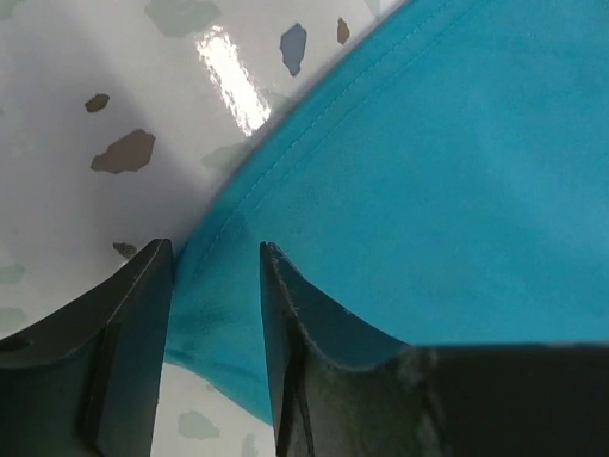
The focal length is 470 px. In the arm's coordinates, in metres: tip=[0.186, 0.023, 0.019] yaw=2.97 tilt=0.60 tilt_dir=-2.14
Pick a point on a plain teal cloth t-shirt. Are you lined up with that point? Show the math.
Plain teal cloth t-shirt: at (435, 187)
Going straight down, the gripper lands at: (207, 236)
Gap right in the image ~ 0.091 m
Gap up in the image ~ 0.011 m
Image right, in the arm's axes = (cos(yaw), sin(yaw)) = (cos(2.97), sin(2.97)) = (-0.985, 0.171)
Image up, in the arm's axes = (-sin(yaw), cos(yaw)) = (-0.171, -0.985)
Move = gap right * image right + gap up * image up = 0.091 * (-0.985, 0.171) + 0.011 * (-0.171, -0.985) = (-0.092, 0.005) m
Goal = tip + move = (0.186, 0.023) + (-0.092, 0.005) = (0.094, 0.028) m
Length of the move = sqrt((-0.092)**2 + 0.005**2) = 0.092 m
Lined up (within 0.02 m)? 0.092 >= 0.02, so no
